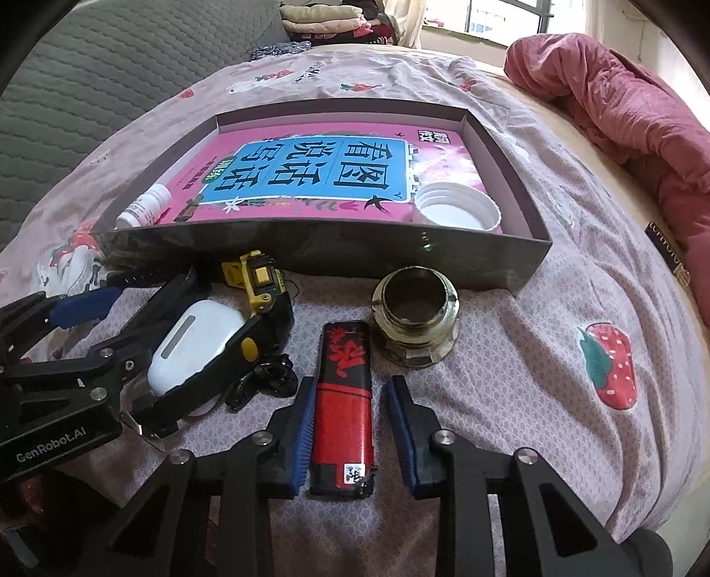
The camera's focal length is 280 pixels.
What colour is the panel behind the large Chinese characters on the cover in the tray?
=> The panel is blue.
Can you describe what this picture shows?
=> A gripper's jaws are on either side of a small object on a patterned bedsheet, with a tray and several other small items nearby.
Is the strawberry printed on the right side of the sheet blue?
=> No, the strawberry printed there is red with green leaves.
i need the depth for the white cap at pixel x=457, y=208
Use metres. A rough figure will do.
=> That's 0.15 m.
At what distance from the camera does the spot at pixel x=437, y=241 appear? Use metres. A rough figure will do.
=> About 0.12 m from the camera.
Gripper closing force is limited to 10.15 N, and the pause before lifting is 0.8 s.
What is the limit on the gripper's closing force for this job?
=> The closing force is limited to 10.15 N.
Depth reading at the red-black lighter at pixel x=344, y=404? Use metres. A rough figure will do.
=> The depth is 0.10 m.
